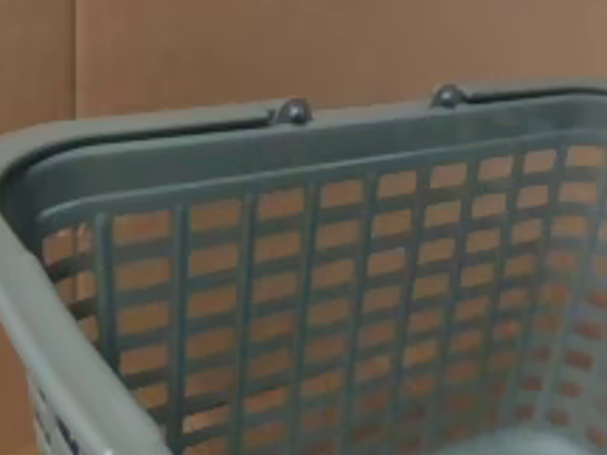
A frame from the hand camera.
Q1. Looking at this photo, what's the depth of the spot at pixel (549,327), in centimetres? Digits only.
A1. 58.9

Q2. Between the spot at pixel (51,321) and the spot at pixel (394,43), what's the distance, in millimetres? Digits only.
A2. 406

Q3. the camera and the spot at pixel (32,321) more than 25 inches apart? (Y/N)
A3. N

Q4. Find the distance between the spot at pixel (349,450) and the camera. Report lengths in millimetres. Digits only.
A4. 538

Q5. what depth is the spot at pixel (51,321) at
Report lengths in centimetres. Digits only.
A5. 25.3

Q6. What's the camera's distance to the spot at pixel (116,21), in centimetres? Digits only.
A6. 49.2

